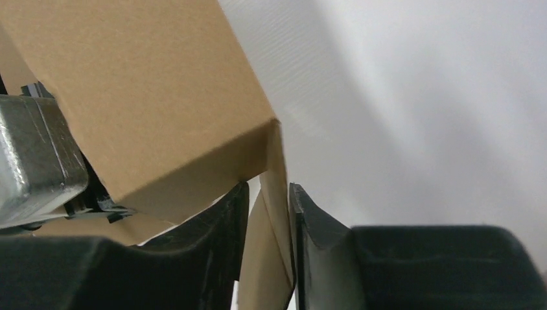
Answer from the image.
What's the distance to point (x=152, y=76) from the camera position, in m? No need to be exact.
0.11
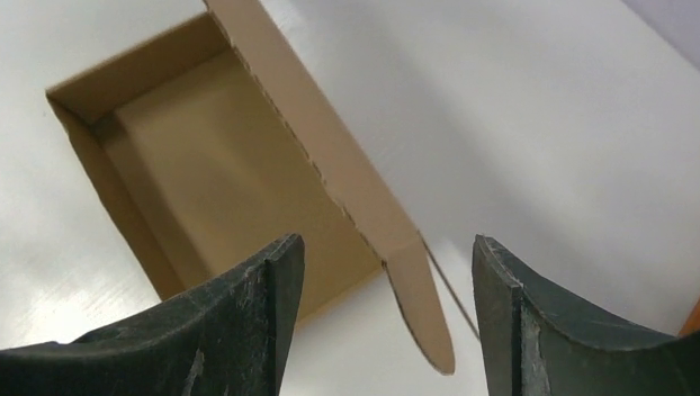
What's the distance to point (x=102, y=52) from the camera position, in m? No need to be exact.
0.47
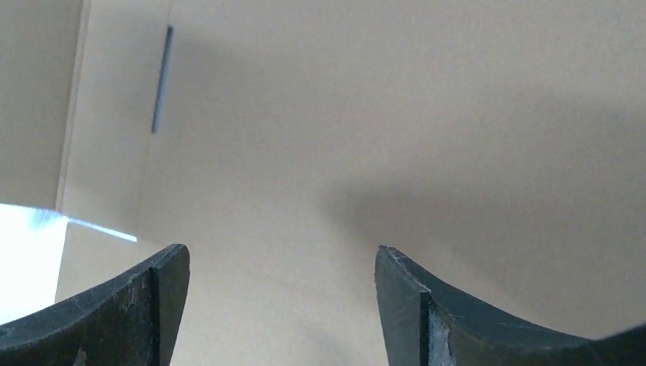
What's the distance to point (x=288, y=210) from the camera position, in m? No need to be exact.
0.21
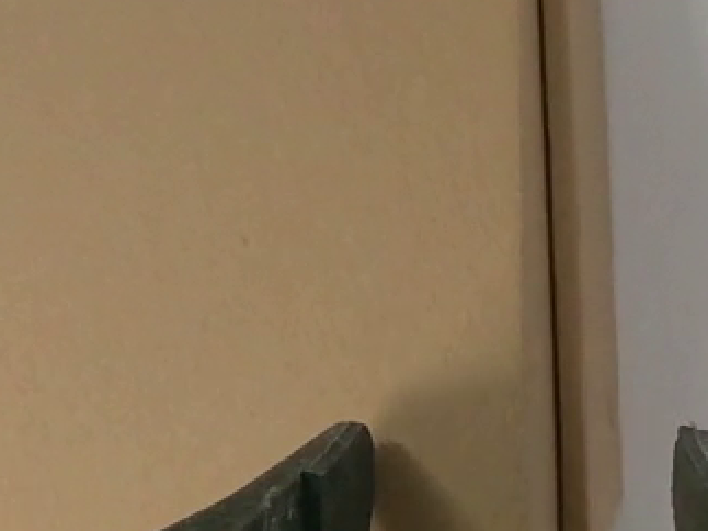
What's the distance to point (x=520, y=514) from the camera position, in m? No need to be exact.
0.15
